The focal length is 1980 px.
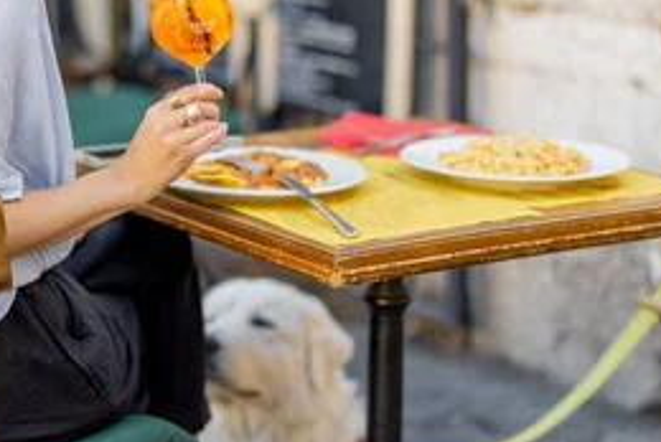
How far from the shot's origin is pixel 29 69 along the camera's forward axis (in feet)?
9.35

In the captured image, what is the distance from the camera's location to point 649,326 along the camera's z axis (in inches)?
200

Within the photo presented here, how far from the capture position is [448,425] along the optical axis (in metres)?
5.12

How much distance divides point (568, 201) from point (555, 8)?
2148 millimetres

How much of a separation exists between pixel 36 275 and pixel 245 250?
328 mm

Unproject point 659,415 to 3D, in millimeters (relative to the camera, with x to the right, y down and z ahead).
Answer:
(827, 489, 5129)

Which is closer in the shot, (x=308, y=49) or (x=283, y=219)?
(x=283, y=219)

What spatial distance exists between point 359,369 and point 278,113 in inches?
44.9

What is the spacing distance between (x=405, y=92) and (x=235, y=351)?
6.27 feet

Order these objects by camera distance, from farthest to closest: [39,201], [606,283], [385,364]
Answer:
1. [606,283]
2. [385,364]
3. [39,201]

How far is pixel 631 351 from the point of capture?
203 inches

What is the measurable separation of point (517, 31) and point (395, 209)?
2.34 m

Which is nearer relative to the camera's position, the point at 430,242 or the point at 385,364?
the point at 430,242

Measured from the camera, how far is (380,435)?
3.57 meters

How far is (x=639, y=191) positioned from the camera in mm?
3327

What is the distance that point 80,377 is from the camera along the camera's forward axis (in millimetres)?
3061

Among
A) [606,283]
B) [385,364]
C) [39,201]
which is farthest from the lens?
[606,283]

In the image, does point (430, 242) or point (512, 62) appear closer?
point (430, 242)

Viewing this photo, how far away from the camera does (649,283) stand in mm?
5126

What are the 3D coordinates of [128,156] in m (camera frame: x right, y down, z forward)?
(-0.30, -0.09, 2.89)

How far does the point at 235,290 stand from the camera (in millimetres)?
4128

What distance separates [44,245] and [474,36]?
288 centimetres

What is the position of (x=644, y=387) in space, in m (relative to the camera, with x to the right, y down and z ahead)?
(0.79, 0.42, 5.12)
